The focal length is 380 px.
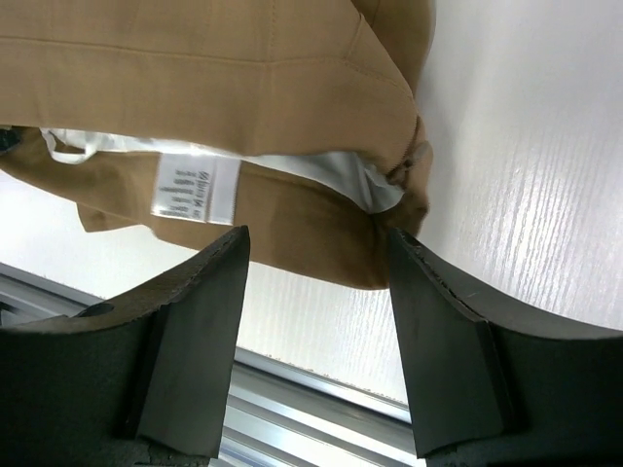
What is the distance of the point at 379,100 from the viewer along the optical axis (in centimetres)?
17.5

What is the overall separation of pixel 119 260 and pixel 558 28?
0.323 metres

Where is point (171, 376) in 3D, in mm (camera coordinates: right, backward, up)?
(-34, -87, -30)

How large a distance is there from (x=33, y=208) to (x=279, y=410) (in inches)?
10.83

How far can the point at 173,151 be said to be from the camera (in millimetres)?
202

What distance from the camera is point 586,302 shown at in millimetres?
204

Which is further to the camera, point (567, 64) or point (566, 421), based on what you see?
point (567, 64)

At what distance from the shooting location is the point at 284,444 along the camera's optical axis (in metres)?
0.270

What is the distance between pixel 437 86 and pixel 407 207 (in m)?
0.079

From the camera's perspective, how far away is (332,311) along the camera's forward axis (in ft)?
0.836

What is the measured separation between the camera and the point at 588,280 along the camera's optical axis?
203 mm

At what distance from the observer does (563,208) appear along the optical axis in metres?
0.205

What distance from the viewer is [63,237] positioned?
329 millimetres

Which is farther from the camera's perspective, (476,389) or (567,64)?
(567,64)

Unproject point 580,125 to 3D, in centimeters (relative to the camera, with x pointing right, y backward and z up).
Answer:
(12.8, -20.2, 5.6)

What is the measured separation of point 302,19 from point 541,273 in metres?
0.173

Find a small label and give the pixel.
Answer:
(195,192)

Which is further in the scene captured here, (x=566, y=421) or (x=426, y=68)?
(x=426, y=68)
